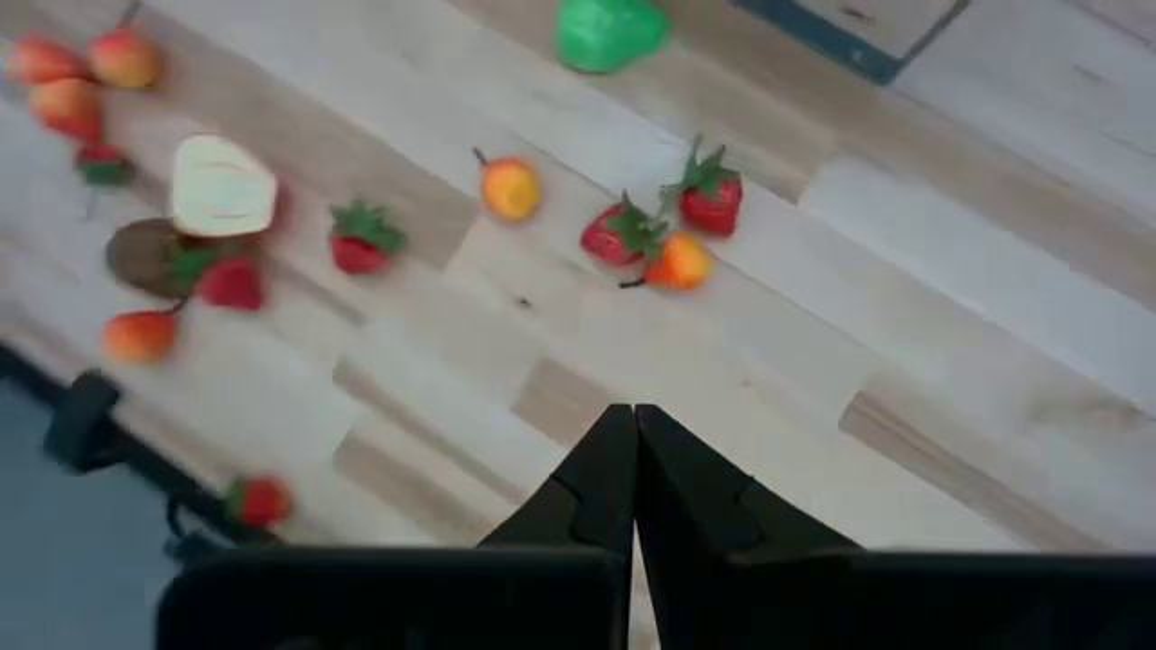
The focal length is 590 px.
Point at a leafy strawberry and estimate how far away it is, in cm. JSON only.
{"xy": [624, 233], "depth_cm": 29.3}
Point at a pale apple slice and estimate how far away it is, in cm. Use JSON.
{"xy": [223, 199], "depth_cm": 32.4}
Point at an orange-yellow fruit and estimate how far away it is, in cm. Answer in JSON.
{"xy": [127, 56], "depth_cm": 33.8}
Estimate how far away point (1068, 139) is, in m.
0.296
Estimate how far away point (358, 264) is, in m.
0.320
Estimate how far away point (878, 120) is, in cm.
30.7
